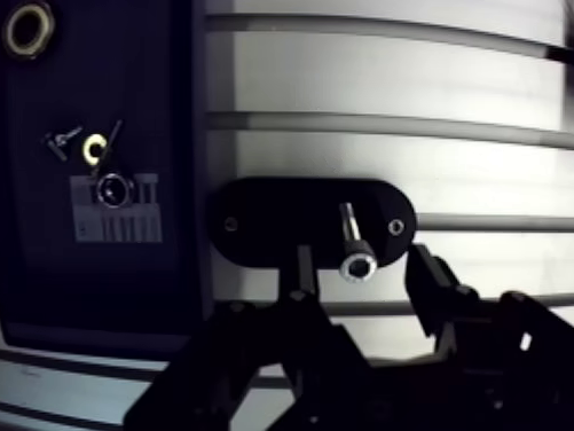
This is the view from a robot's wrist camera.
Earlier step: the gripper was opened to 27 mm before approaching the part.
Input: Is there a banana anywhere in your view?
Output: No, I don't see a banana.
Input: distance from camera to the point seen at (18,275)? Report lengths in millimetres.
Output: From the lens, the point seen at (18,275) is about 221 mm away.
Input: Depth to point (69,44), please. Report lengths in millimetres.
Output: Judging by eye, point (69,44) is 197 mm from the camera.
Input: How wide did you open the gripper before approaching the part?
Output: 27 mm
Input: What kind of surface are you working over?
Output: It is a pale, metallic-looking surface with long parallel slots.
Input: the point seen at (354,245) further from lens than the slotted table seen at (398,91)
Output: no
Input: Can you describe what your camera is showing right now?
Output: My dark gripper is over a black rounded plate and a socket-head bolt, with a dark tray of small metal parts on the left.
Input: Can you estimate how far the point seen at (354,245) is from the point seen at (18,275)? Report lengths in millimetres.
Output: The vector from the point seen at (18,275) to the point seen at (354,245) has a length of 190 mm.
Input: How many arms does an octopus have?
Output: An octopus has eight arms.
